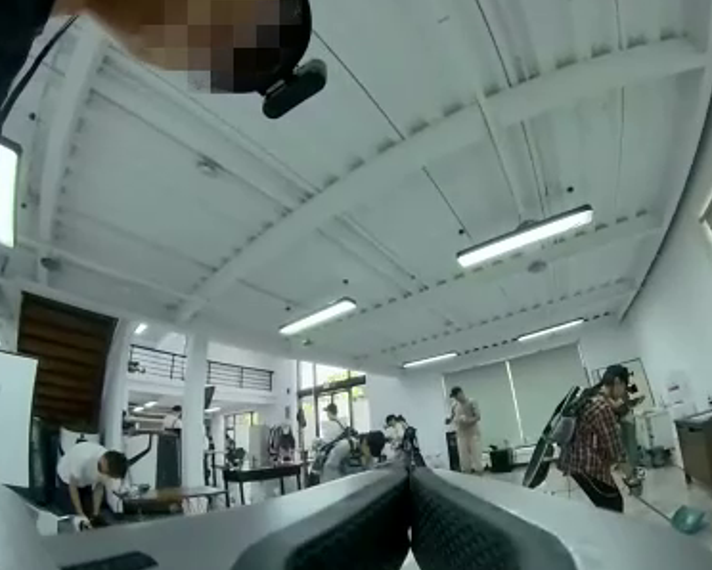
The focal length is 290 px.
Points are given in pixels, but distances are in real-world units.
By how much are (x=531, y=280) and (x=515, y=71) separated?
2.809 metres

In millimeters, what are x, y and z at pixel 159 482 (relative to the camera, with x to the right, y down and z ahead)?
(-2602, 2354, 2897)

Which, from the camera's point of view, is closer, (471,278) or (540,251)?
(540,251)

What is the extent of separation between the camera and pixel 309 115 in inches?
65.90

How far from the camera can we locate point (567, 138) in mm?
1632

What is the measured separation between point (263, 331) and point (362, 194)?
3.298 meters

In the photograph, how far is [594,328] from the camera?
4.079 metres

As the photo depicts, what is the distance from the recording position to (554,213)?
230.3 cm

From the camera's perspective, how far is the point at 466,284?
3228 mm

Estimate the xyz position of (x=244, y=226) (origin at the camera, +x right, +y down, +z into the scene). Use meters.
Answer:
(-0.974, -0.514, 2.517)

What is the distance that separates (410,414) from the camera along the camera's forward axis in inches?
189.66

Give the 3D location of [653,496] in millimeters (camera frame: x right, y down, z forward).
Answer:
(3006, 2131, 1502)

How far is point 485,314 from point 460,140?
137.78 inches

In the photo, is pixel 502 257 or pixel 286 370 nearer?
pixel 502 257

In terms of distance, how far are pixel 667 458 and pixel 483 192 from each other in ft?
14.916

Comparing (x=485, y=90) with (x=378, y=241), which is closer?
(x=485, y=90)

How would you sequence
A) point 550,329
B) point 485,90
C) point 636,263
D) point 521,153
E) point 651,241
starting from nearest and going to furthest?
point 485,90, point 521,153, point 651,241, point 636,263, point 550,329

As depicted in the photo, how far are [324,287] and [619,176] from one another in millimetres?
3216

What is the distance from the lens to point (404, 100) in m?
1.575

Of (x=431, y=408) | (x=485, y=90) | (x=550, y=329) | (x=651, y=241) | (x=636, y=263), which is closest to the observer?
(x=485, y=90)

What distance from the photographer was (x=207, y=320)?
3.966 meters

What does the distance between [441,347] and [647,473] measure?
150.35 inches

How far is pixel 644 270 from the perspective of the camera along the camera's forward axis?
2783 millimetres
